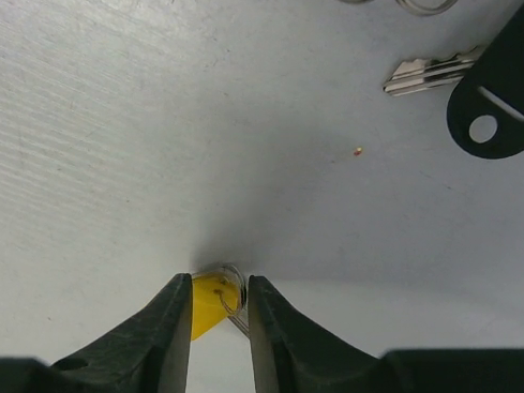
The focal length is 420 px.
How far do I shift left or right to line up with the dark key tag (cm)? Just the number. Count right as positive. 6.6
